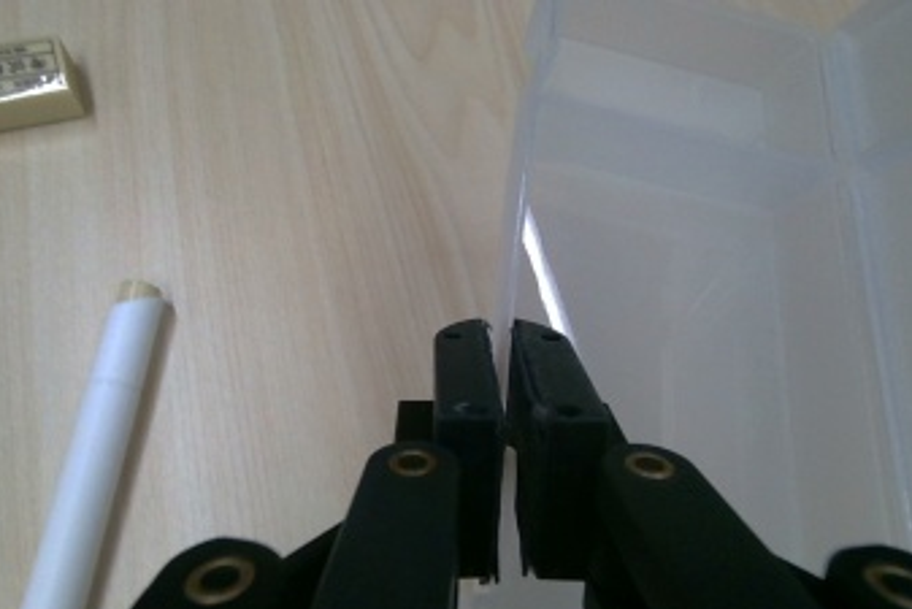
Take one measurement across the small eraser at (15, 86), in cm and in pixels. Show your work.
Actual size ≈ 2.3 cm
Opposite edges: (9, 45), (21, 125)
Size in the image = √((21 - 9)² + (125 - 45)²) = 81 px
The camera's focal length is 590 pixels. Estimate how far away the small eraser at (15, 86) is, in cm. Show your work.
Depth = focal length · actual size / size in the image = 590 · 2.3 / 81 = 16.8 cm
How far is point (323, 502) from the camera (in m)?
0.155
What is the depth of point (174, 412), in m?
0.158
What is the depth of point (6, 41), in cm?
19.0
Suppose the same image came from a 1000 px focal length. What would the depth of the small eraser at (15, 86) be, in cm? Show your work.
Depth = focal length · actual size / size in the image = 1000 · 2.3 / 81 = 28.4 cm
